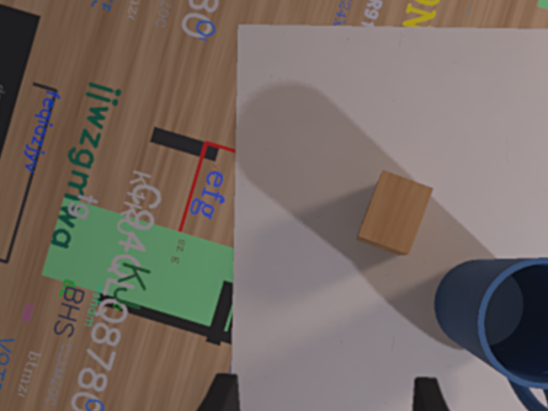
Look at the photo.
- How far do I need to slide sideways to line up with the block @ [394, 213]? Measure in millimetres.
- right: 37 millimetres
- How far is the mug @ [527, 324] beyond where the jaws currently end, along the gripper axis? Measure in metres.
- 0.175 metres
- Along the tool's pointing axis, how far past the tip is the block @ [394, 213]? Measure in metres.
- 0.168 metres
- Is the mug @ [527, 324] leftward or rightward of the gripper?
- right
